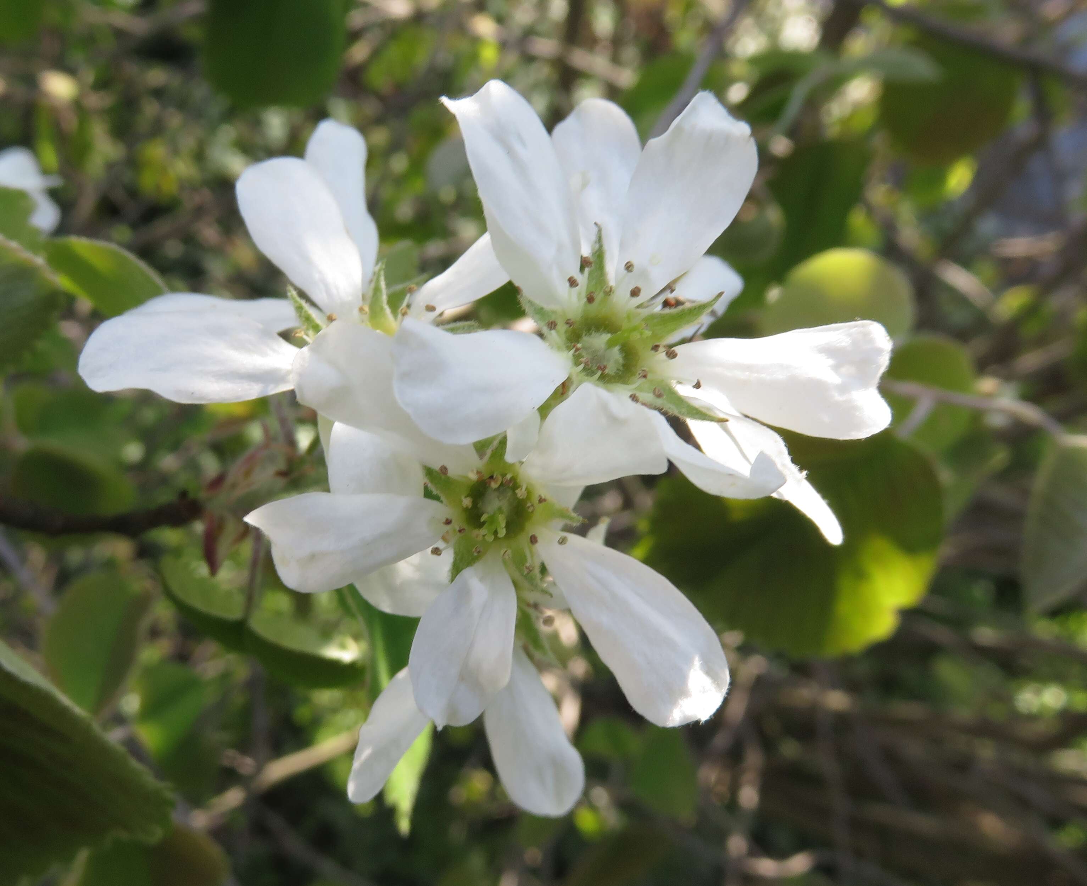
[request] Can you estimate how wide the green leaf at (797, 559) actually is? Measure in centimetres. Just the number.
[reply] 3
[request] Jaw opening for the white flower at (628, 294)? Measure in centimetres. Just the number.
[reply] 4
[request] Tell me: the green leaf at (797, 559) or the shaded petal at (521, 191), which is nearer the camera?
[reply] shaded petal
